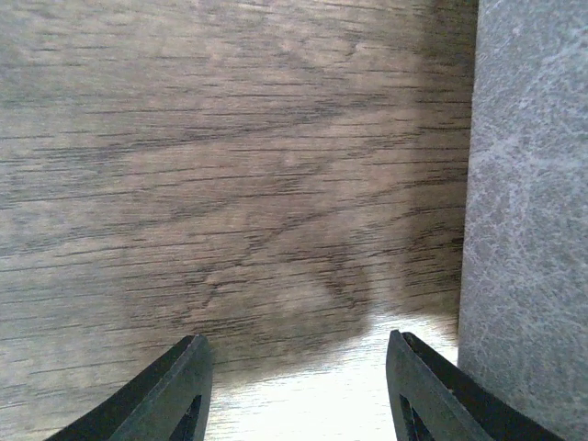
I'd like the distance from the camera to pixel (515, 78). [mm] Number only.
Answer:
67
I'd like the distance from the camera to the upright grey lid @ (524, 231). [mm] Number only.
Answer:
66
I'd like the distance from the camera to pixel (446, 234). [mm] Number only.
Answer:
106
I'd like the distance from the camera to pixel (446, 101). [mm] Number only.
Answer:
100
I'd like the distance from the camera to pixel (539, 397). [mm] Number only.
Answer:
63
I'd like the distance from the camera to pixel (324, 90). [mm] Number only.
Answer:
94
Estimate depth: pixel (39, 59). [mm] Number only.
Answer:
81
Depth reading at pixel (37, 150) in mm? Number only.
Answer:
83
